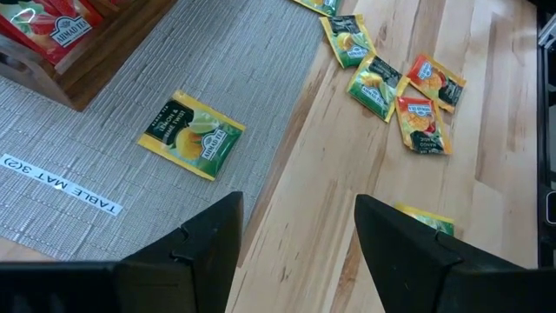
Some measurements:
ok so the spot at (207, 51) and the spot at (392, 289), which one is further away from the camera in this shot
The spot at (207, 51).
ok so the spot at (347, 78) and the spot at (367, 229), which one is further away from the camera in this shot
The spot at (347, 78).
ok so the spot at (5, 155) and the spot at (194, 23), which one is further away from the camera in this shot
The spot at (194, 23).
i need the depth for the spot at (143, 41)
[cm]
28.7 centimetres.
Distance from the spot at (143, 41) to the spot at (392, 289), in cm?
31.2 centimetres.
